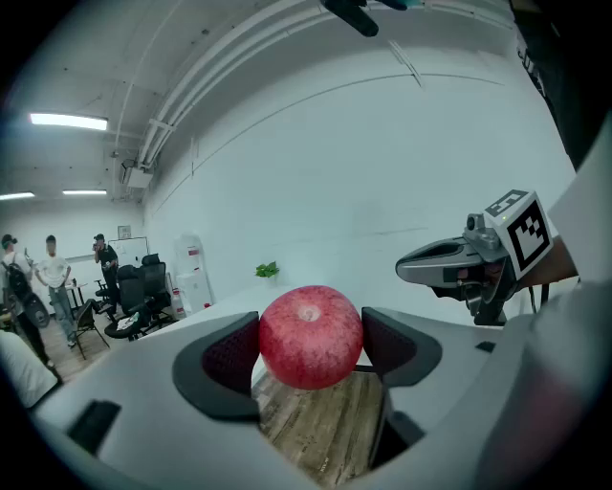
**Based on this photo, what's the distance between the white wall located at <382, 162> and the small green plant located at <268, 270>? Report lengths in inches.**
41.1 in

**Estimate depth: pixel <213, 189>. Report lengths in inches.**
53.8 in

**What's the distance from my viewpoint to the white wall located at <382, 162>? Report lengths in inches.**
29.0 in

